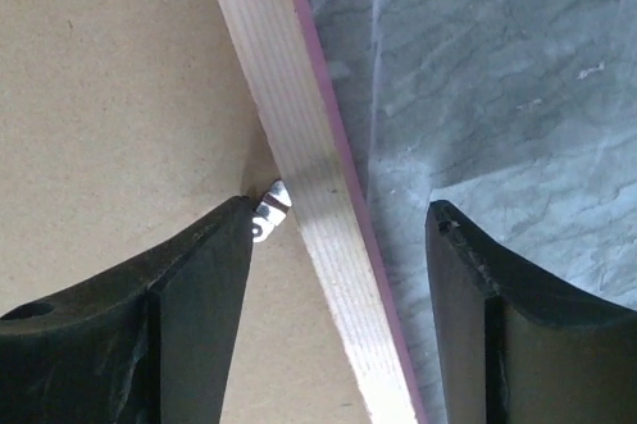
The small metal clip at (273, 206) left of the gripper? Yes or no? yes
